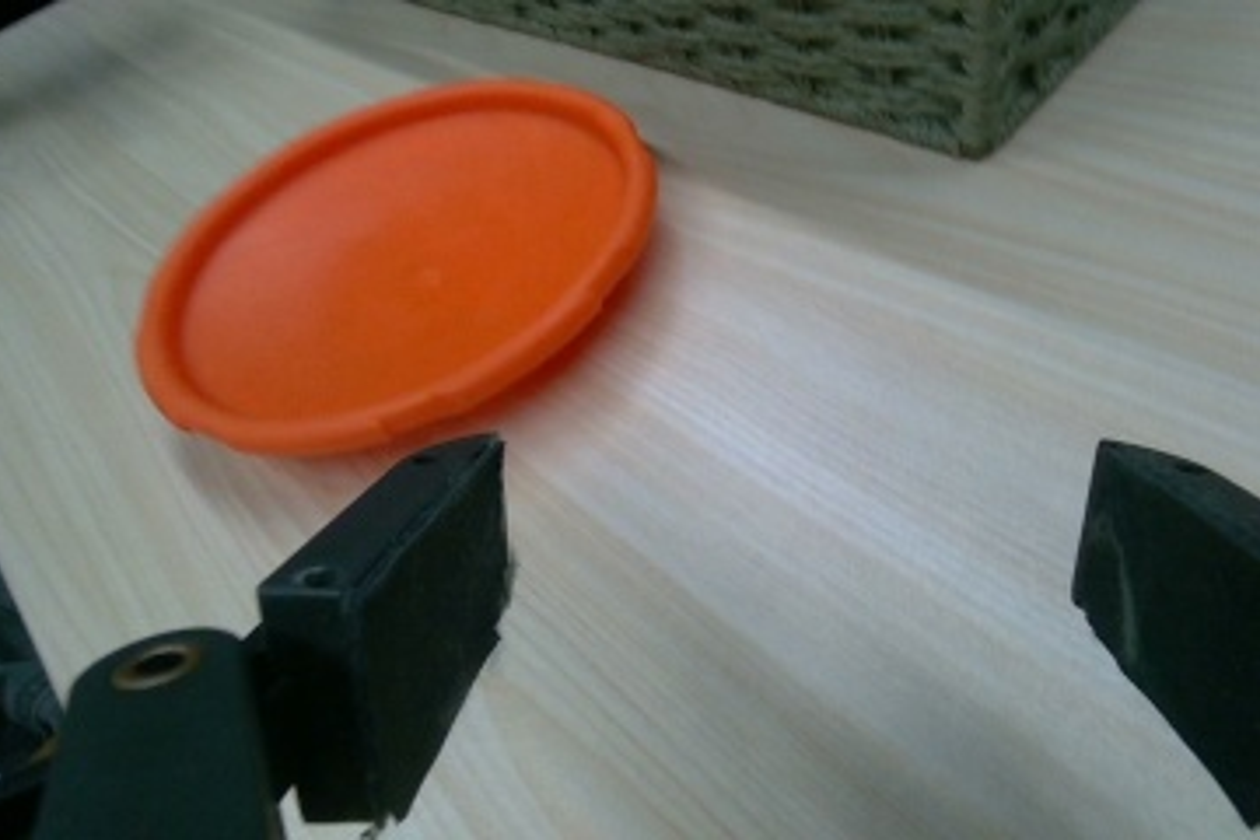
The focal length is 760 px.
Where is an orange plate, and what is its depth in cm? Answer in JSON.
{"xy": [400, 264], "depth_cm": 23.2}
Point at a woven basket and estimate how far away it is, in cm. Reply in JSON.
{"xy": [932, 71], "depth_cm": 19.8}
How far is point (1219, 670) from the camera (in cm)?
7.2
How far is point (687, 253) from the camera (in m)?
0.21
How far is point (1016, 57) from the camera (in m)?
0.20
